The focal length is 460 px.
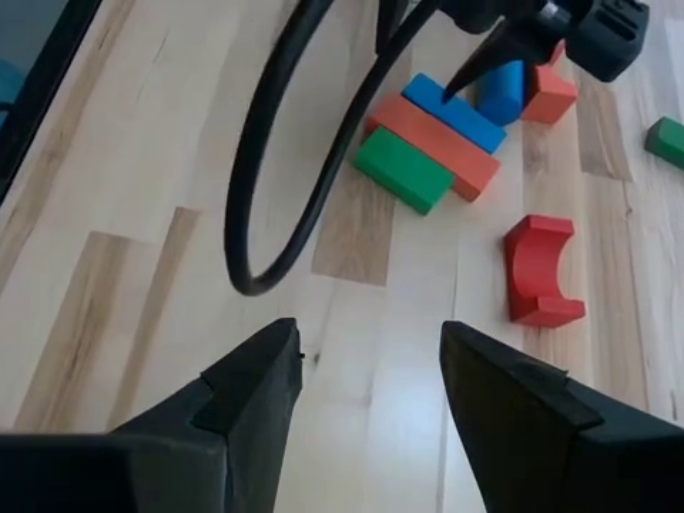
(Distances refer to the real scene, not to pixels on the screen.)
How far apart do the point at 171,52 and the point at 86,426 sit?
0.815 feet

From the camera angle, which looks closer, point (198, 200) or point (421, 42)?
point (198, 200)

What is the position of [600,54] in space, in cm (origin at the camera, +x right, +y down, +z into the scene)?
(12.4, -9.7, 22.3)

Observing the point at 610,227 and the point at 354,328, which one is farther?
the point at 610,227

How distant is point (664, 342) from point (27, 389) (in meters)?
0.367

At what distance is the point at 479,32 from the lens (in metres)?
0.204

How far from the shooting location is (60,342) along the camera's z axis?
0.782 feet

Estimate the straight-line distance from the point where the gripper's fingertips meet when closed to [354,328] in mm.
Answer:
158

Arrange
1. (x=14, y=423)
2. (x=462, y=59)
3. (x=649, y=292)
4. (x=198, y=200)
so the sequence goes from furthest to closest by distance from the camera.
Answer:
(x=462, y=59), (x=649, y=292), (x=198, y=200), (x=14, y=423)

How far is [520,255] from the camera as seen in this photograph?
0.938 feet

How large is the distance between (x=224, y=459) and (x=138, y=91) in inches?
11.99

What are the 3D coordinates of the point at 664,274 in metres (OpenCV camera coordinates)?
(0.214, 0.012, 0.310)

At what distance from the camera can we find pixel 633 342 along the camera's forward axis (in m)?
0.288

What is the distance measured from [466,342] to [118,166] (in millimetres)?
262

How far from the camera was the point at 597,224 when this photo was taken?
1.041 ft

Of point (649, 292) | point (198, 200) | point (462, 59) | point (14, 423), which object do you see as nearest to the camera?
point (14, 423)

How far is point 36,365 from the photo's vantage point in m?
0.232

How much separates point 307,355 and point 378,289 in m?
0.058

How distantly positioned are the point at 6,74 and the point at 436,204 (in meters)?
0.609

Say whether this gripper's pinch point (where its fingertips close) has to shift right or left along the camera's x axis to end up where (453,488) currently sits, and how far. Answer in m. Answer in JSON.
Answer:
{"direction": "right", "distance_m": 0.051}

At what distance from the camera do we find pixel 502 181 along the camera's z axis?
0.320 meters

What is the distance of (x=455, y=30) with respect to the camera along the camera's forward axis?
1.207 ft

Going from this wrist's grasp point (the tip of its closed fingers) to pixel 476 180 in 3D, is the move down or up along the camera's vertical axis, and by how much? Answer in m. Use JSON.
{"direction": "up", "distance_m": 0.068}

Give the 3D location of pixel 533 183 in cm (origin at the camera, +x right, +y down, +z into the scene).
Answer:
(13.2, -5.1, 32.3)

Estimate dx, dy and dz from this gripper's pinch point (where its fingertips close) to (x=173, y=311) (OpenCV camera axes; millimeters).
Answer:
(-101, 12, 144)

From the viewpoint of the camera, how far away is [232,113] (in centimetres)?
30.8
